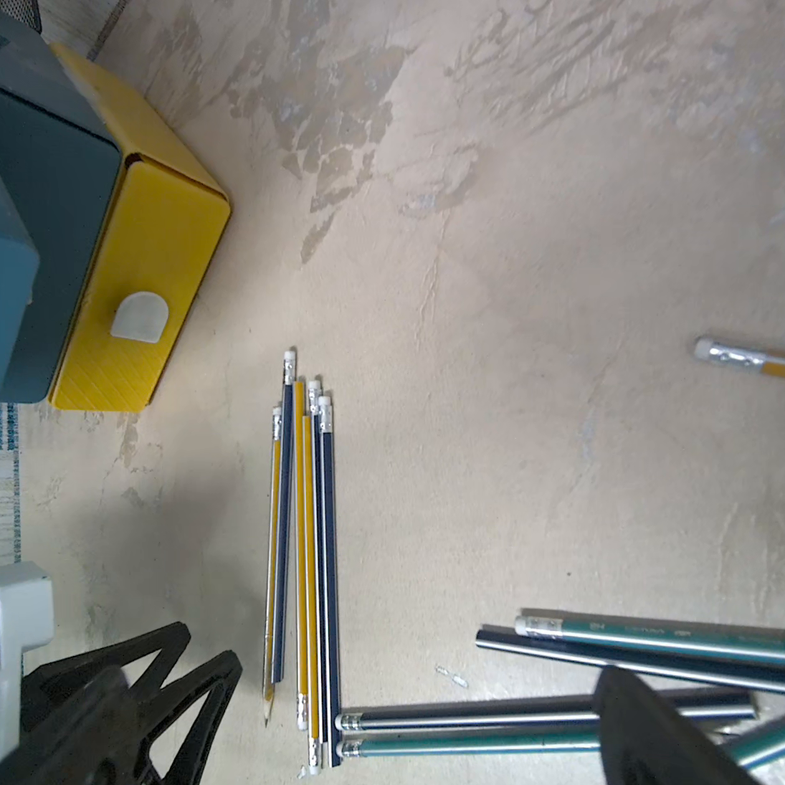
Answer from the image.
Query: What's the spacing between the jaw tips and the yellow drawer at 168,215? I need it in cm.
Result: Around 30.9 cm to the yellow drawer.
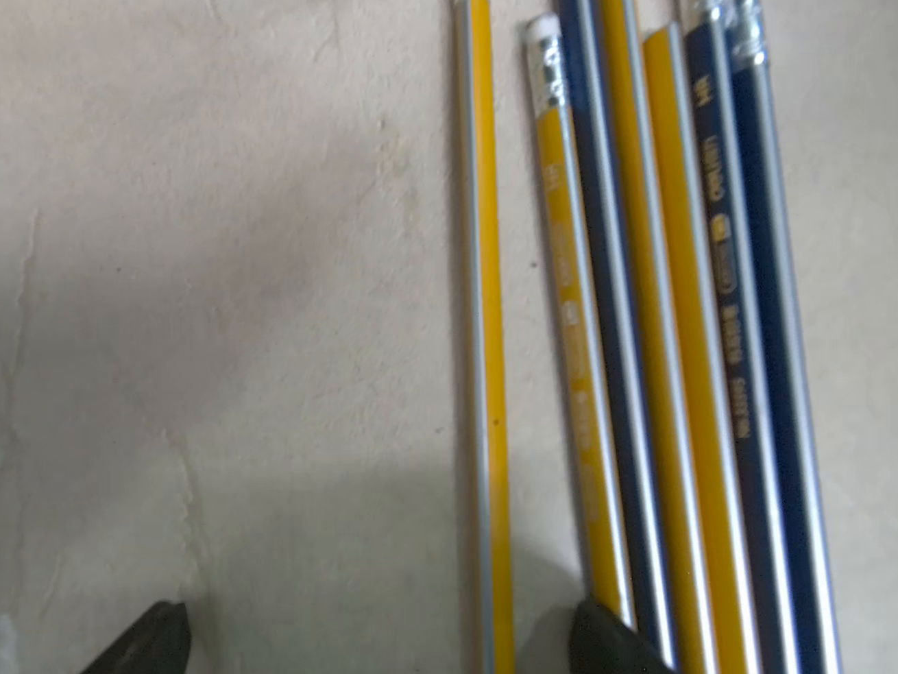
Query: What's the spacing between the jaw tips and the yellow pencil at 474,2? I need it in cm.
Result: Around 12.3 cm to the yellow pencil at 474,2.
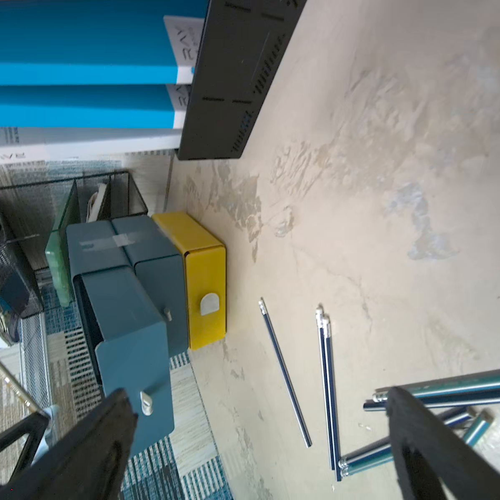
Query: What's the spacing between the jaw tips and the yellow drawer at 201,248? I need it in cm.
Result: Around 38.0 cm to the yellow drawer.
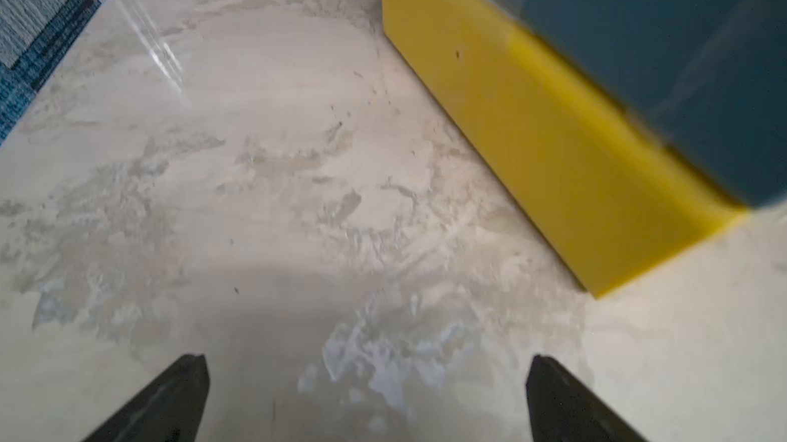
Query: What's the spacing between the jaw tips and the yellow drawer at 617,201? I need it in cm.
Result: Around 9.3 cm to the yellow drawer.
